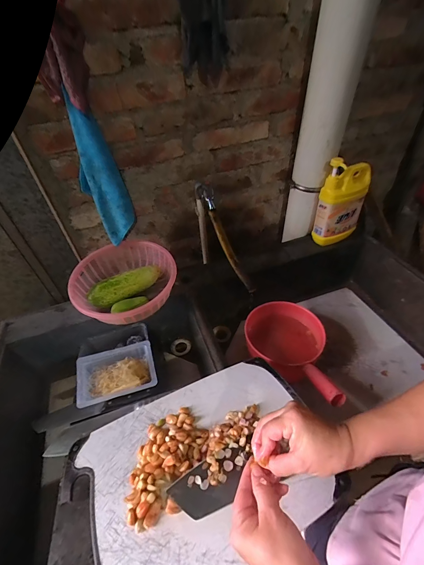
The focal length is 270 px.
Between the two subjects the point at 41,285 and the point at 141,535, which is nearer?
the point at 141,535

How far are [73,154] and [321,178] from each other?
0.655 m

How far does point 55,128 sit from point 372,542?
835mm

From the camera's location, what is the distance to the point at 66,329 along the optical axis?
69.1 centimetres

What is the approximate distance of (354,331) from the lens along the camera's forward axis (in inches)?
32.14

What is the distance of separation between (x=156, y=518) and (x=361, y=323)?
736 mm

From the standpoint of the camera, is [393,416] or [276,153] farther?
[276,153]

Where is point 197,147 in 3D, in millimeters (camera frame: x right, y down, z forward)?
(-37, -356, 715)

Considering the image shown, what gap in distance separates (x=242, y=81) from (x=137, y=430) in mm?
791

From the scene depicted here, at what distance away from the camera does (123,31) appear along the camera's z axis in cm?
52.3

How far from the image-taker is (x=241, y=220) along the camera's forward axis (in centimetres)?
92.7

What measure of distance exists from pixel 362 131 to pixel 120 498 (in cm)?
117.2

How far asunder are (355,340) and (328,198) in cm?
41.4

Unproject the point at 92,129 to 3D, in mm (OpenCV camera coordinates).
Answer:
(-254, -324, 577)

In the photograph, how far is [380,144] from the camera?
3.338 feet

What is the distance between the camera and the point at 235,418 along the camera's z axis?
1.601 ft

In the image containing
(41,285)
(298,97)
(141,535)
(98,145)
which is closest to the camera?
(141,535)

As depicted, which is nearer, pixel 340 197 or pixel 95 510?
pixel 95 510

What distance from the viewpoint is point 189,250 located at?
0.936 metres

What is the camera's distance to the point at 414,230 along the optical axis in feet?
3.544

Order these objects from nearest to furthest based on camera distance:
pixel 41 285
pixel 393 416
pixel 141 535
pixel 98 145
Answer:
pixel 393 416 < pixel 141 535 < pixel 98 145 < pixel 41 285

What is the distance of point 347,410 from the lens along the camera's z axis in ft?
2.195

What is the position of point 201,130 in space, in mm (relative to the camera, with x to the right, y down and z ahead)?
(-26, -386, 689)
